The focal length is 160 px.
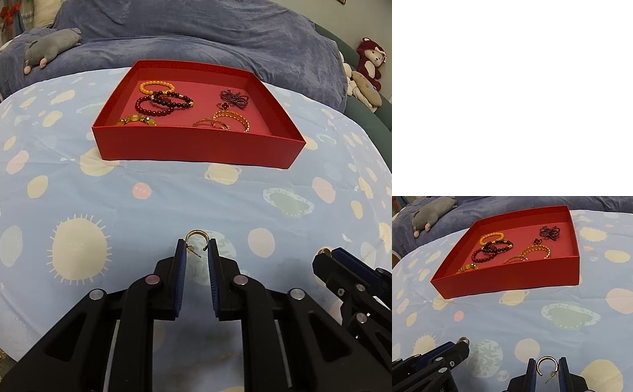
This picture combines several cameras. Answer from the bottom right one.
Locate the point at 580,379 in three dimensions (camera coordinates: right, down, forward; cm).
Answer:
(3.8, 4.9, 8.0)

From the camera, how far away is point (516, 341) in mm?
190

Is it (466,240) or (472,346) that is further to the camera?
(466,240)

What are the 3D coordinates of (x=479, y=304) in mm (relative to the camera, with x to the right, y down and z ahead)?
(-52, 15, 254)

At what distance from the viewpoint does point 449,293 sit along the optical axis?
0.279 metres

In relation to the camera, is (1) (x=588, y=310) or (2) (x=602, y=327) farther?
(1) (x=588, y=310)

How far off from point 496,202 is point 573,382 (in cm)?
107.2

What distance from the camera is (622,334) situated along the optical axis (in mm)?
152

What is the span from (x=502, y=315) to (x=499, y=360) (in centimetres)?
6.4

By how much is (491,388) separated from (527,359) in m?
0.052

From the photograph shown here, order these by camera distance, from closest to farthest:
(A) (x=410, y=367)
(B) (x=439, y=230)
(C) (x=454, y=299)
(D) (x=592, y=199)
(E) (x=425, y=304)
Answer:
(A) (x=410, y=367) < (C) (x=454, y=299) < (E) (x=425, y=304) < (D) (x=592, y=199) < (B) (x=439, y=230)

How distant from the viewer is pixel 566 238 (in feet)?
1.051

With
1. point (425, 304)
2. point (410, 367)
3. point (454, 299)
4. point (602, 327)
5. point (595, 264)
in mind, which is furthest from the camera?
point (425, 304)

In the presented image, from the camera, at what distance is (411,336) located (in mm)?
263

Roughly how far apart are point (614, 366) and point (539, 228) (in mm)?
348

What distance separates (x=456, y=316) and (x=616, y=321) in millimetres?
230

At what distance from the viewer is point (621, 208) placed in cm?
66.2

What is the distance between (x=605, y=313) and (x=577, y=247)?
95mm

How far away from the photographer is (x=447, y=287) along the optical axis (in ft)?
0.878

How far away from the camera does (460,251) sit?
1.151 ft

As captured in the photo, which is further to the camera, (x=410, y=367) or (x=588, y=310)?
(x=588, y=310)

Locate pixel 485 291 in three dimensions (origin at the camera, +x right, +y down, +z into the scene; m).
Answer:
(-0.044, -0.004, 0.263)

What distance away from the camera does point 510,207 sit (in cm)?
85.0
